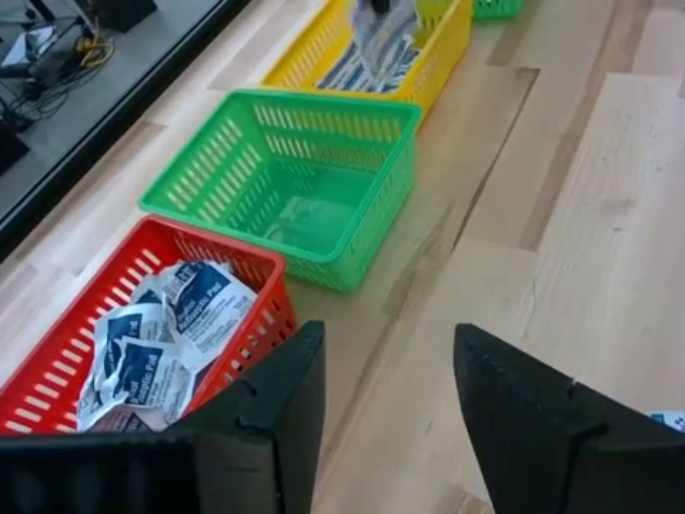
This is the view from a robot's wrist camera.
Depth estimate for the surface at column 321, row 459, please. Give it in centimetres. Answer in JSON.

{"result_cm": 22.4}

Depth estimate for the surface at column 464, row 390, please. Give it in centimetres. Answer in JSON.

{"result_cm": 9.6}

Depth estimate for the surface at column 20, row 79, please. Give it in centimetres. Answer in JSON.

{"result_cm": 281.7}

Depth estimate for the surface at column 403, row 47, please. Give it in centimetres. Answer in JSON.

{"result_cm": 36.0}

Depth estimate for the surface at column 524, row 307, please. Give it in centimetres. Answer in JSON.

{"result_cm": 23.6}

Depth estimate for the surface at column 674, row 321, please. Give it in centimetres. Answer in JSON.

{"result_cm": 20.9}

